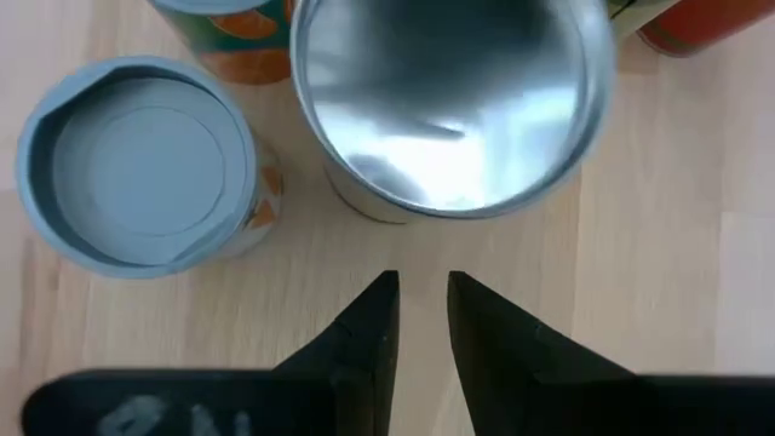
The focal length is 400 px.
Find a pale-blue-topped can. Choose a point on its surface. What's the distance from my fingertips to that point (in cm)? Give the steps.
Where the fingertips would meet: pixel (422, 285), depth ≈ 10.9 cm
Pale-blue-topped can: pixel (138, 164), depth ≈ 11.8 cm
Forward = object depth - fingertip depth = 11.8 - 10.9 = 0.9 cm
Right of the fingertips ≈ -8.5 cm
Down from the fingertips ≈ -3.5 cm
Distance = sqrt(forward^2 + right^2 + down^2) = sqrt(0.9^2 + (-8.5)^2 + (-3.5)^2) = 9.2 cm
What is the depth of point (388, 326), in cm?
7.1
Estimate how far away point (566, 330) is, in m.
0.23
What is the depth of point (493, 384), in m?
0.07
